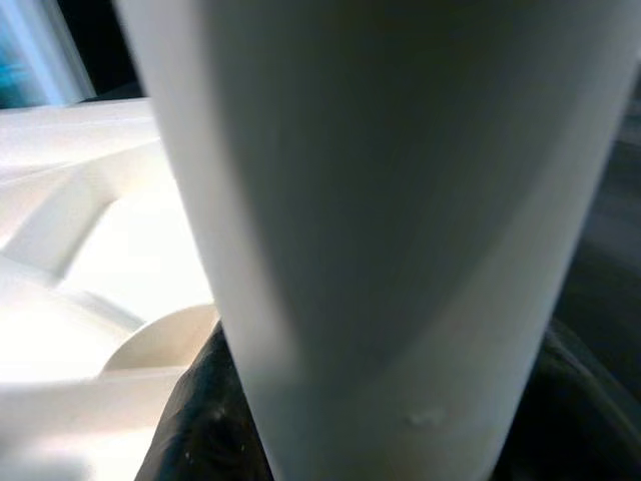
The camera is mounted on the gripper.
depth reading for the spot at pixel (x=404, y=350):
5 cm
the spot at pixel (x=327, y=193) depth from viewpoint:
4 cm
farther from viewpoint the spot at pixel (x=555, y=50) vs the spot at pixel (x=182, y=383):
the spot at pixel (x=182, y=383)
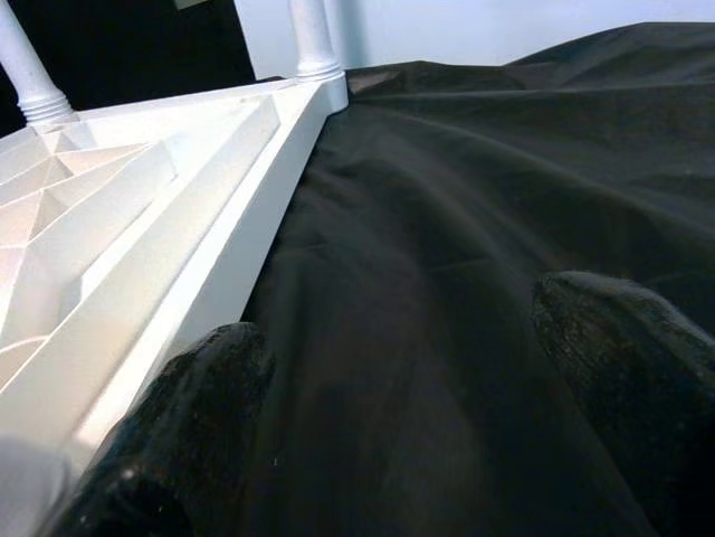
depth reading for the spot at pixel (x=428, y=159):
31 cm
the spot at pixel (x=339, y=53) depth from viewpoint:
53 cm
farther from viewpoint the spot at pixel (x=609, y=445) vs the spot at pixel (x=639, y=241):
the spot at pixel (x=639, y=241)
